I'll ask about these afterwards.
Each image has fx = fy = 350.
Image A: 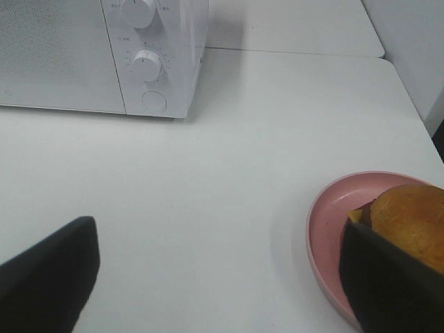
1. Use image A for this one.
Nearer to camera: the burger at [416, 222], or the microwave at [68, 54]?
The burger
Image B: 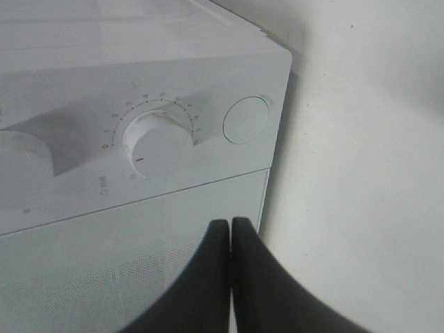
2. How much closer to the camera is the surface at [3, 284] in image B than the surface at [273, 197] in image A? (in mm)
216 mm
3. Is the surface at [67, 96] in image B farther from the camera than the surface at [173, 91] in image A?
No
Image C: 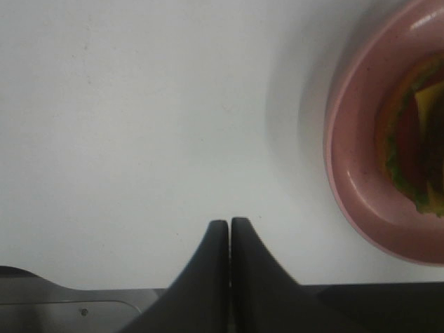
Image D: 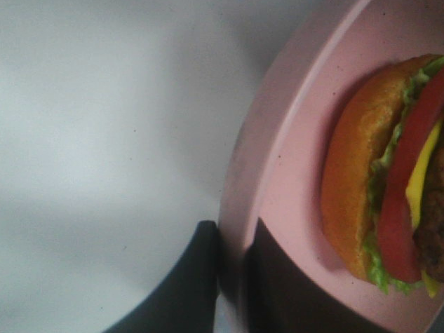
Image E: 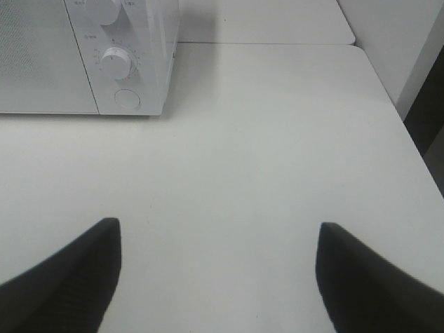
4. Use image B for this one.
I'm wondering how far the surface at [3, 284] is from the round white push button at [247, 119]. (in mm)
183 mm
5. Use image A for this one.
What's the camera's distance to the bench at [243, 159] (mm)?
479 mm
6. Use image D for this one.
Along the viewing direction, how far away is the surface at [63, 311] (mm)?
214 mm
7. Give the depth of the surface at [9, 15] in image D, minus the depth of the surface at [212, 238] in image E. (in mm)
-238 mm
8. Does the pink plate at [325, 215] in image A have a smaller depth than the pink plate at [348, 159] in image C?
No
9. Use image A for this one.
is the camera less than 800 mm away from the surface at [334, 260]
Yes
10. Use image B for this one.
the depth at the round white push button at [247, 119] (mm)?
228 mm
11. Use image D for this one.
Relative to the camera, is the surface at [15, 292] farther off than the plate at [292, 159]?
Yes
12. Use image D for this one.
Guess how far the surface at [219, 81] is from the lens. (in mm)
218 mm
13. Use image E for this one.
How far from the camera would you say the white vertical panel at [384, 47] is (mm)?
600 mm
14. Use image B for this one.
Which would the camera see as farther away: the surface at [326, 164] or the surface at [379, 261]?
The surface at [326, 164]
